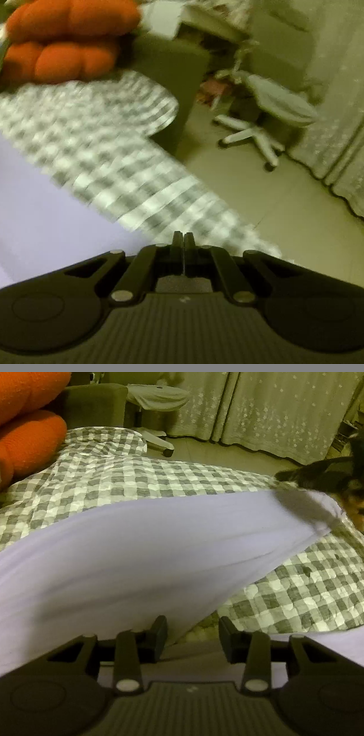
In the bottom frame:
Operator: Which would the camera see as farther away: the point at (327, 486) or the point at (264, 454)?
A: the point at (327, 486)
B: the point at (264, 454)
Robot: B
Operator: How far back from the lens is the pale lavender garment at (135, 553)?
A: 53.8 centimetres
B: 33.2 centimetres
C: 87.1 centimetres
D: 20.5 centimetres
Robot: D
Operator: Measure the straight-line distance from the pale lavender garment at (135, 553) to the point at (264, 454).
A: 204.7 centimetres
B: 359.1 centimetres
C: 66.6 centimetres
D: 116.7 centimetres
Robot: A
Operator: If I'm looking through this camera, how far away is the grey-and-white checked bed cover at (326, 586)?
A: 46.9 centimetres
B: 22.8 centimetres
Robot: B
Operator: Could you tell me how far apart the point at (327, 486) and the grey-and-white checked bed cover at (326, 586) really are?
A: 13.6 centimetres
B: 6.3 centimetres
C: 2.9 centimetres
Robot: A
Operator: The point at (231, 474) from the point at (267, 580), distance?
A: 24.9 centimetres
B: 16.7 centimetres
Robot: A
